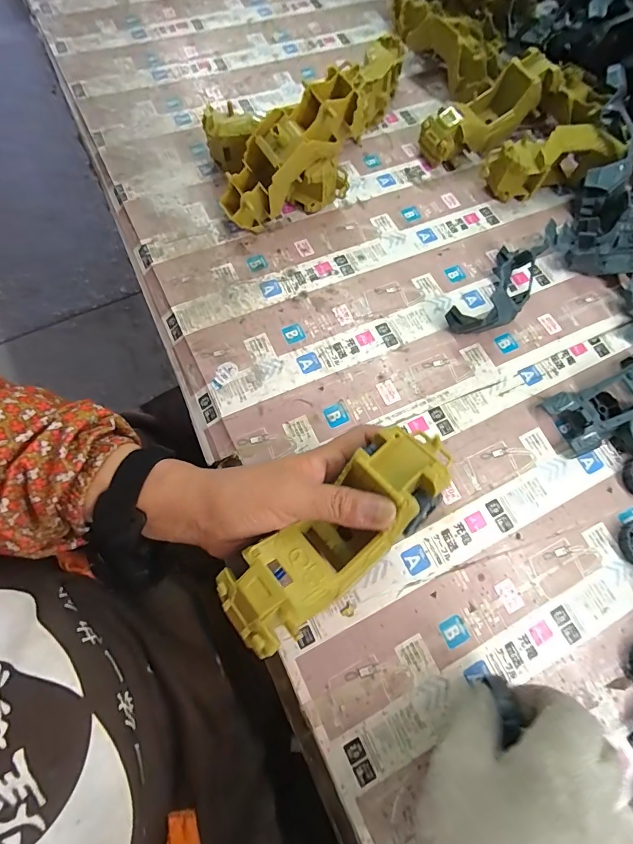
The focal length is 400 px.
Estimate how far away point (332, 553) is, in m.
0.234
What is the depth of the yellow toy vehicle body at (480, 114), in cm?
47.8
